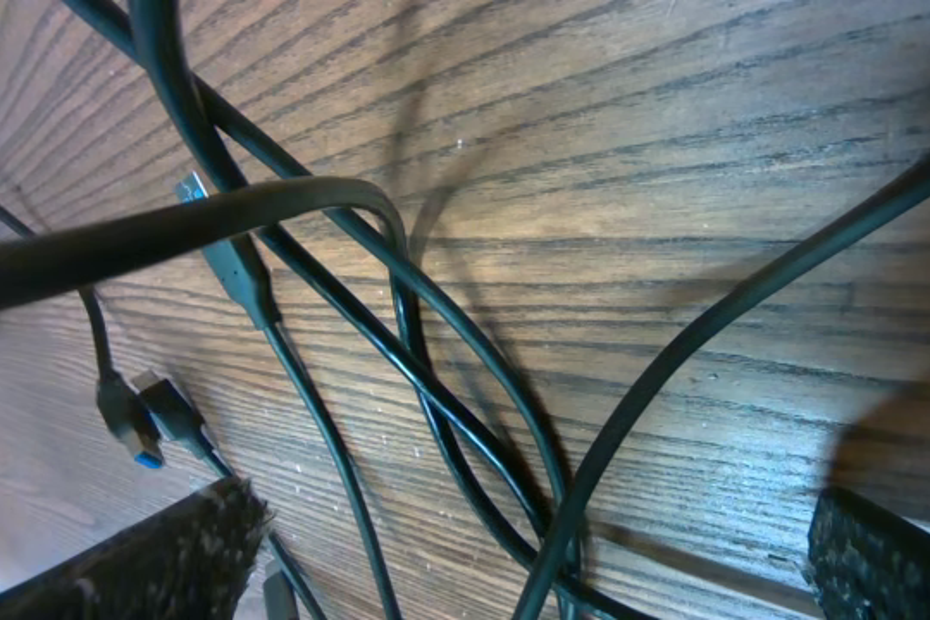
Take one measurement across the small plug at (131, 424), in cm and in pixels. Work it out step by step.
Real size ≈ 4.4 cm
Edge pixels: (100, 379), (160, 467)
Size in pixels = √((160 - 100)² + (467 - 379)²) = 107 px
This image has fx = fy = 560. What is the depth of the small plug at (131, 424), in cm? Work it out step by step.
Depth = focal length · real size / size in pixels = 560 · 4.4 / 107 = 23.0 cm
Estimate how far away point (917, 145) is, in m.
0.078
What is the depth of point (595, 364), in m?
0.118
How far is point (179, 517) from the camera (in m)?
0.076
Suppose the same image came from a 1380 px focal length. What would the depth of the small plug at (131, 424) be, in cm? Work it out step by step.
Depth = focal length · real size / size in pixels = 1380 · 4.4 / 107 = 56.7 cm
